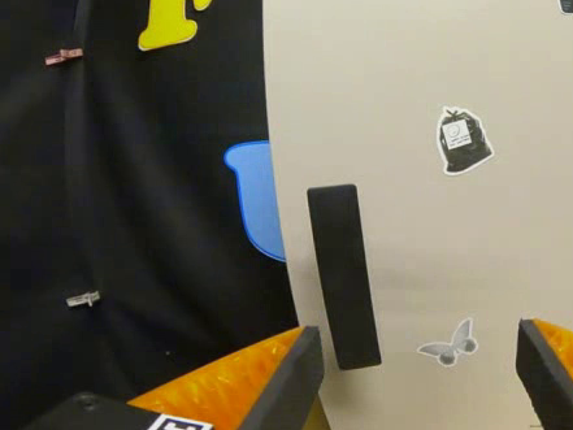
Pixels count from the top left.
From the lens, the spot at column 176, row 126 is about 87.6 cm away.
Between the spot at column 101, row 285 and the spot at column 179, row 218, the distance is 28.8 cm.
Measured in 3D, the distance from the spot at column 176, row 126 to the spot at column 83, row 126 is 24.8 cm.
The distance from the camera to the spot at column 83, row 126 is 90.5 cm.
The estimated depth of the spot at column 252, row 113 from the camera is 81.2 cm.
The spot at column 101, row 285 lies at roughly 93.1 cm from the camera.
